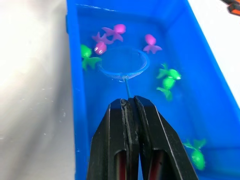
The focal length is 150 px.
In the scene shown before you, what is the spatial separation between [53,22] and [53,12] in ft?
0.06

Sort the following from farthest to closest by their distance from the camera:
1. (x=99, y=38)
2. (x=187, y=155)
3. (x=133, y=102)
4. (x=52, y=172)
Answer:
(x=99, y=38) → (x=52, y=172) → (x=133, y=102) → (x=187, y=155)

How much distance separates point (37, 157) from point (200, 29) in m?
0.27

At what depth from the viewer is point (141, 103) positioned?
0.08 m

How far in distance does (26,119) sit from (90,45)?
0.416 ft

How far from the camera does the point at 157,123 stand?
6.5 cm

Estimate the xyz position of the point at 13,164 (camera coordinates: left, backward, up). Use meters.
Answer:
(0.107, -0.147, -0.076)

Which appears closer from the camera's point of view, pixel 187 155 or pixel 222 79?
pixel 187 155

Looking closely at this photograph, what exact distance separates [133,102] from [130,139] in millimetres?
26

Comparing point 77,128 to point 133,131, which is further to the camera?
point 77,128

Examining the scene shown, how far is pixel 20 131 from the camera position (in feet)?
0.52

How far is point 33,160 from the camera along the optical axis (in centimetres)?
15.3

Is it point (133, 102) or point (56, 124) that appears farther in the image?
point (56, 124)

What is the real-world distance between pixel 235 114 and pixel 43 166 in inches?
8.92

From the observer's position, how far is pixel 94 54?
8.28 inches

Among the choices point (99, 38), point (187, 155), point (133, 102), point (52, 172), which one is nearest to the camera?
point (187, 155)

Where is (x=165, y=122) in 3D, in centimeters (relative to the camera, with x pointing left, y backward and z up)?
(-2.1, -6.7, -1.5)

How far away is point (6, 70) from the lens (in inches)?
7.04

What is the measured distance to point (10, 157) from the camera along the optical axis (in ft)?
0.49

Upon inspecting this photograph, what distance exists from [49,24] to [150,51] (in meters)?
0.16

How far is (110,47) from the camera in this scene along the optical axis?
220mm

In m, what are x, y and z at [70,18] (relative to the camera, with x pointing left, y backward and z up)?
(0.053, -0.157, 0.076)

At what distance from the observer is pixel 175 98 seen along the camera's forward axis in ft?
0.74
